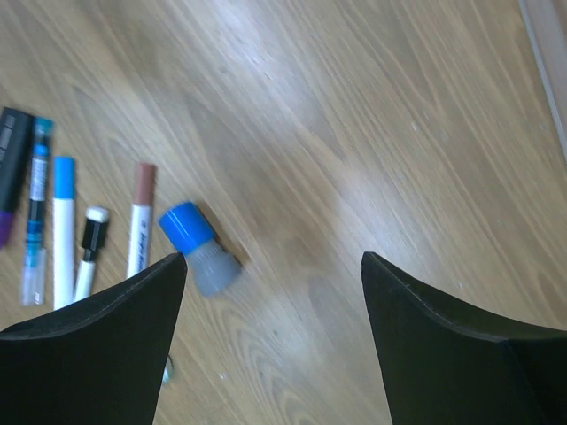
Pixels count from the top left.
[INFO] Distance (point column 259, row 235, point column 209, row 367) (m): 0.113
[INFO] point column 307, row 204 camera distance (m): 0.254
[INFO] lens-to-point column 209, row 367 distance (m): 0.272
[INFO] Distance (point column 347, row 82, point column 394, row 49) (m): 0.039
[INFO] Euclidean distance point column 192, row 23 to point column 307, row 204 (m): 0.152
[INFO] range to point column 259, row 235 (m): 0.258
